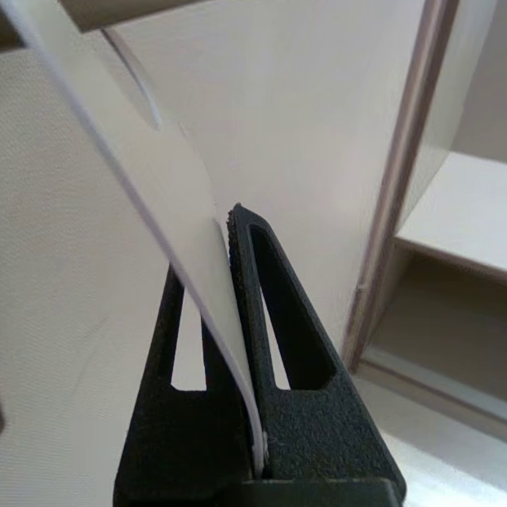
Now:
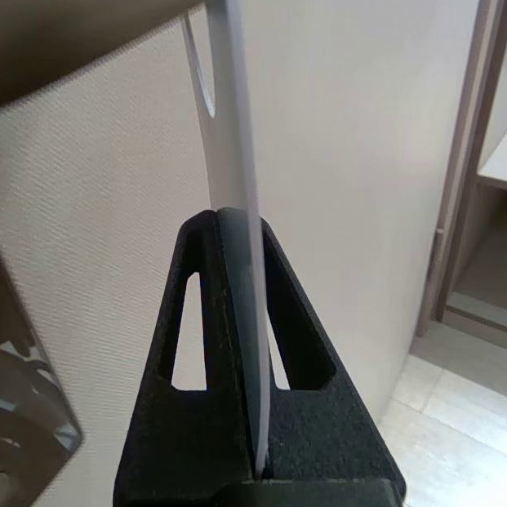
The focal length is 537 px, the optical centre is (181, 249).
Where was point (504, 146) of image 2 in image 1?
[417, 212]
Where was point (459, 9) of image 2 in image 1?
[391, 83]
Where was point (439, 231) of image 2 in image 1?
[360, 287]
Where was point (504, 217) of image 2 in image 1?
[412, 279]
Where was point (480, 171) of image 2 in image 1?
[397, 233]
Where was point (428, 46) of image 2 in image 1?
[366, 113]
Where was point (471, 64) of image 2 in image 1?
[396, 135]
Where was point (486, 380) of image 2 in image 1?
[399, 432]
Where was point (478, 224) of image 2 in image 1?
[392, 283]
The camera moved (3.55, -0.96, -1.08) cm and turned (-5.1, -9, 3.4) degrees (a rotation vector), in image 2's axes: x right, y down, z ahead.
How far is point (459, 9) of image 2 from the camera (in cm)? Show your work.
Match in image 1: (391, 83)
Lens distortion: small
Without the rotation = (391, 83) rotated by (5.1, 9, -3.4) degrees = (492, -3)
Parallax in x = 492 − 459 = 33 px
Pixels from centre = 492 − 181 = 311 px
Depth = (focal length × move right − pixels from centre × move ahead) / parallax = (537 × 3.55 − 311 × (-1.08)) / 33 = (1906.35 − (-335.88)) / 33 = 2242.23 / 33 = 67.9 cm
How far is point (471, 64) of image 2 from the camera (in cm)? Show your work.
Match in image 1: (396, 135)
Lens distortion: small
Without the rotation = (396, 135) rotated by (5.1, 9, -3.4) degrees = (499, 56)
Parallax in x = 499 − 471 = 28 px
Pixels from centre = 499 − 181 = 318 px
Depth = (focal length × move right − pixels from centre × move ahead) / parallax = (537 × 3.55 − 318 × (-1.08)) / 28 = (1906.35 − (-343.44)) / 28 = 2249.79 / 28 = 80.3 cm
